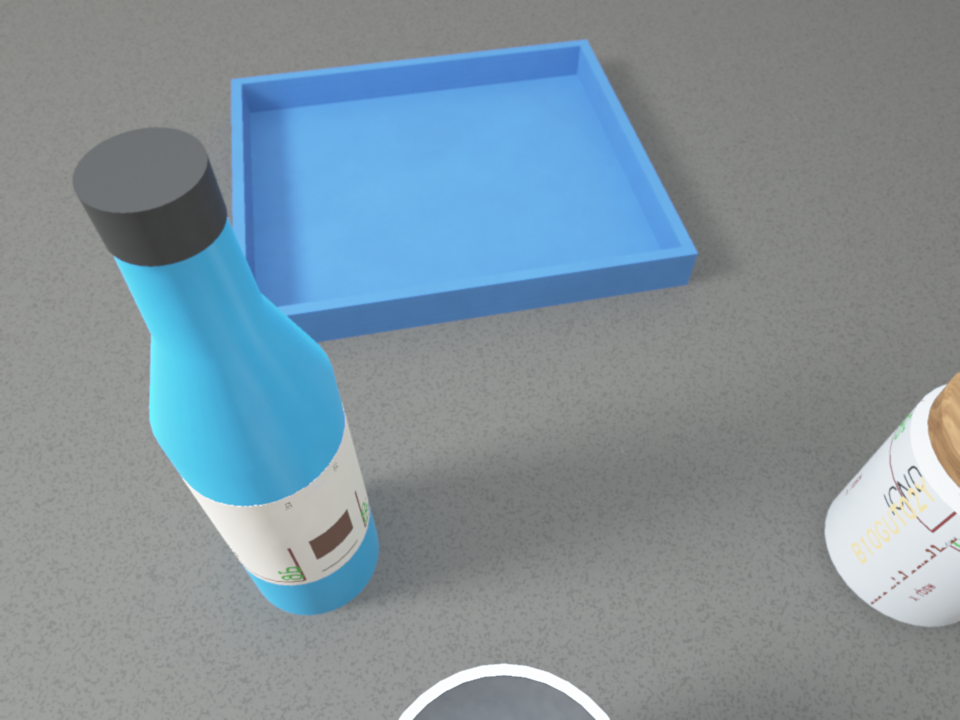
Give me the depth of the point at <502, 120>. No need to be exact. about 552 mm
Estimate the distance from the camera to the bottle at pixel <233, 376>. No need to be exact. about 210 mm
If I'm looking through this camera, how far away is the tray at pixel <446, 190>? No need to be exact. about 506 mm
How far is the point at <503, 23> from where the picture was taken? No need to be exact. about 636 mm
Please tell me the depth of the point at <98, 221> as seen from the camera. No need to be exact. about 167 mm
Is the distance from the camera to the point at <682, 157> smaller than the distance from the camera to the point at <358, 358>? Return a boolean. false
